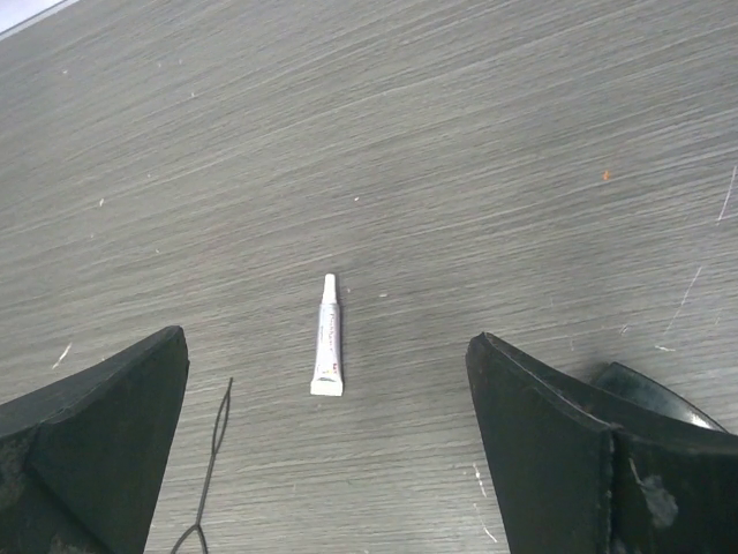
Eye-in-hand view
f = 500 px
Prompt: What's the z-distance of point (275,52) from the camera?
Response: 35.7 cm

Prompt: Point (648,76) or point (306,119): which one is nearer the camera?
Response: Point (648,76)

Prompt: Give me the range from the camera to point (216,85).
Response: 36.8 cm

